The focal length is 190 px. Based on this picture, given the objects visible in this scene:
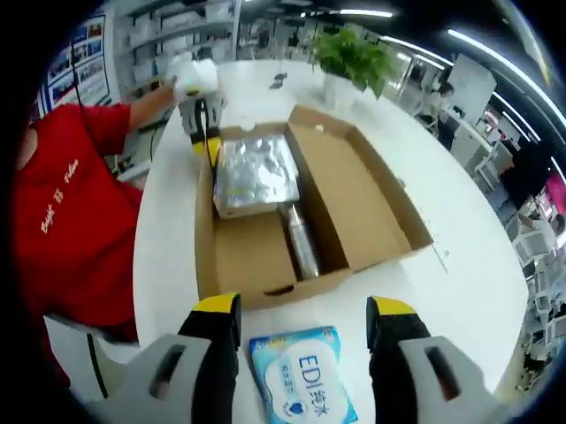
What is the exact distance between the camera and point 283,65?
3.737ft

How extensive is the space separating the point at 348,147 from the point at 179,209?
36.3 cm

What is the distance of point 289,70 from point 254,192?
1.28m

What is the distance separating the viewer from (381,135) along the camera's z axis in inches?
22.91

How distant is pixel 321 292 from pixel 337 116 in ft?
1.99

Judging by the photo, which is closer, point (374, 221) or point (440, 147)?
point (374, 221)

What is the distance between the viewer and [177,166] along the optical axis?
14.20 inches

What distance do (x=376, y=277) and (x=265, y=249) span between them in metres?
0.18

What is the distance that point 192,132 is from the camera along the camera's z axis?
27.0cm

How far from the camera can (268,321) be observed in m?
0.22

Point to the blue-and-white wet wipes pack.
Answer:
(303, 382)

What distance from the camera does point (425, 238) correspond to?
23.6cm

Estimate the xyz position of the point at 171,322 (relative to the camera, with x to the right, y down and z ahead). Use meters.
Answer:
(-0.181, 0.154, 0.187)

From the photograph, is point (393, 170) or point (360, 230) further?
point (393, 170)

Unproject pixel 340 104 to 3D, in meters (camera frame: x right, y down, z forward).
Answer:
(0.167, -0.437, 0.631)

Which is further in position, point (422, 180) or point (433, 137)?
point (433, 137)

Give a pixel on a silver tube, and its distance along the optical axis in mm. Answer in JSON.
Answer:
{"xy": [301, 238], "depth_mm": 259}

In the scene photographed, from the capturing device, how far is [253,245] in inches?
10.82

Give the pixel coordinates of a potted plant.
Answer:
(349, 57)

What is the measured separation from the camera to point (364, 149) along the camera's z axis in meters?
0.35
